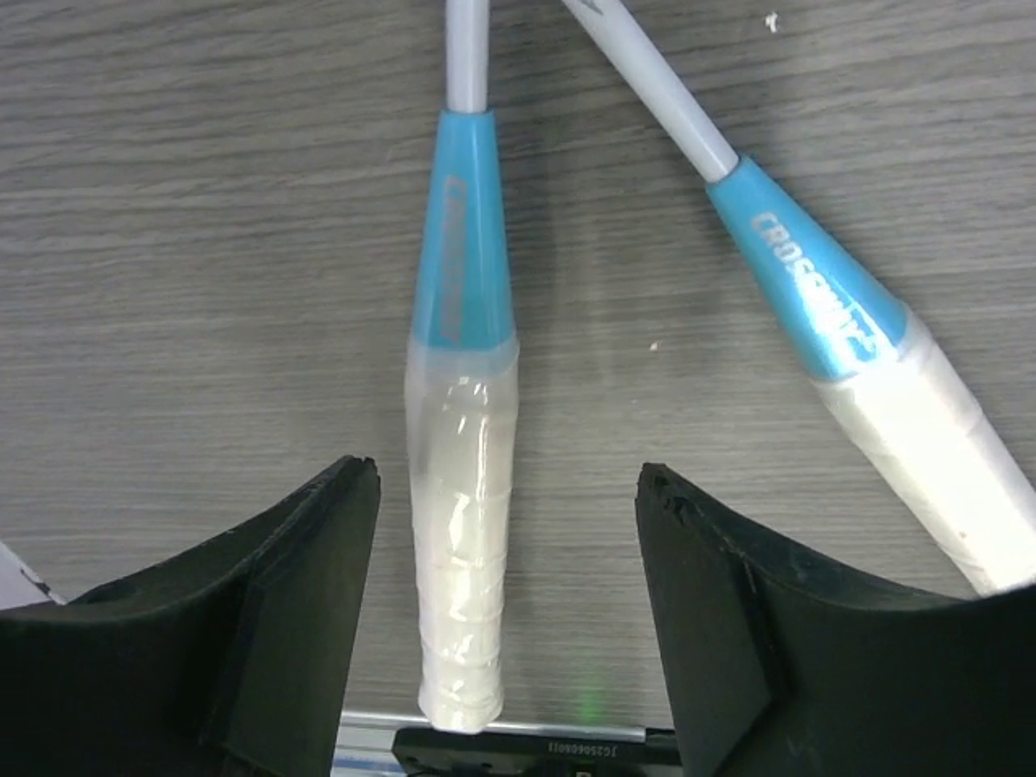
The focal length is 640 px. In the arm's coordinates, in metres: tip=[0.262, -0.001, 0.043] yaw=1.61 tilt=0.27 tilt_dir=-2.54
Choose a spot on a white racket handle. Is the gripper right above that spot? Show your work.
White racket handle: at (908, 411)
Where the gripper would land: (505, 470)
Error right in the image ≈ 0.085 m
Error up in the image ≈ 0.022 m
Image right, in the arm's axes = (cos(yaw), sin(yaw)) = (cos(1.61), sin(1.61)) = (-0.039, 0.999)
Image up, in the arm's axes = (-sin(yaw), cos(yaw)) = (-0.999, -0.039)
Move = error right * image right + error up * image up = 0.085 * (-0.039, 0.999) + 0.022 * (-0.999, -0.039) = (-0.025, 0.084) m
Goal = tip + move = (0.262, -0.001) + (-0.025, 0.084) = (0.237, 0.083) m
Length of the move = sqrt((-0.025)^2 + 0.084^2) = 0.088 m
Lined up (within 0.02 m)? 0.088 >= 0.02, so no
